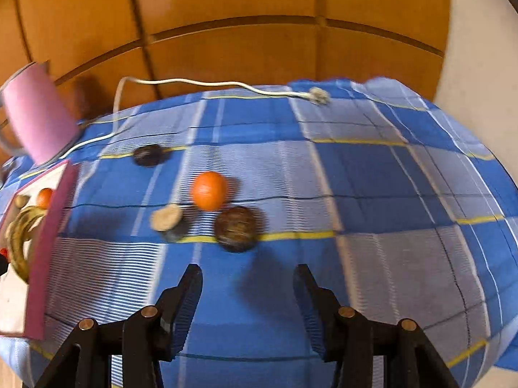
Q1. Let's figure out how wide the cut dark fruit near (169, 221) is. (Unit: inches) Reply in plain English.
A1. The cut dark fruit near (169, 221) measures 1.2 inches across.

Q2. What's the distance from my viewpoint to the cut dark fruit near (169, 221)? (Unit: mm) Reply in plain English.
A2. The distance between the lens and the cut dark fruit near (169, 221) is 199 millimetres.

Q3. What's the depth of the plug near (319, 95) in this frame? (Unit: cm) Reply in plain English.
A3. Measured from the camera, the plug near (319, 95) is 35.4 centimetres away.

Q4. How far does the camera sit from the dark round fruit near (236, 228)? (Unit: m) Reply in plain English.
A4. The dark round fruit near (236, 228) is at a depth of 0.190 metres.

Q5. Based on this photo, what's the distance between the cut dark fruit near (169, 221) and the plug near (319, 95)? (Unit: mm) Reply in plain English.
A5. The cut dark fruit near (169, 221) and the plug near (319, 95) are 339 millimetres apart.

